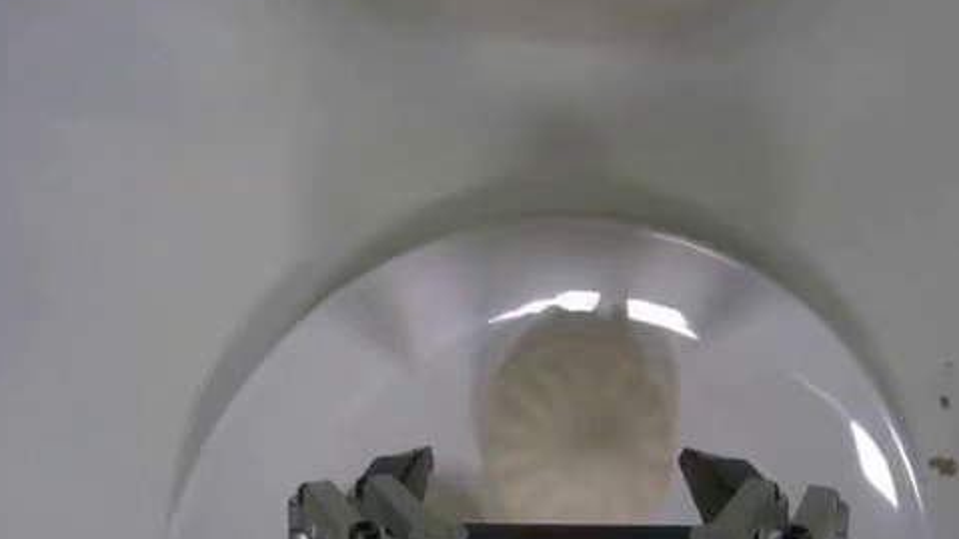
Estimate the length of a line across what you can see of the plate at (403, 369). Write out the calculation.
Physical span ~ 28.9 cm
Edges: (205, 445), (907, 445)
Span in pixels = 907 - 205 = 702 px
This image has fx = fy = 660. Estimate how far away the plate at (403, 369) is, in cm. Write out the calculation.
Depth = focal length * physical span / span in pixels = 660 * 28.9 / 702 = 27.2 cm
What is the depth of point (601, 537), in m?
0.16
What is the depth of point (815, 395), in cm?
28.3
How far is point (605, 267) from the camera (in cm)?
26.7
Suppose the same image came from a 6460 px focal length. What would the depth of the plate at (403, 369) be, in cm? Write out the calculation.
Depth = focal length * physical span / span in pixels = 6460 * 28.9 / 702 = 265.9 cm
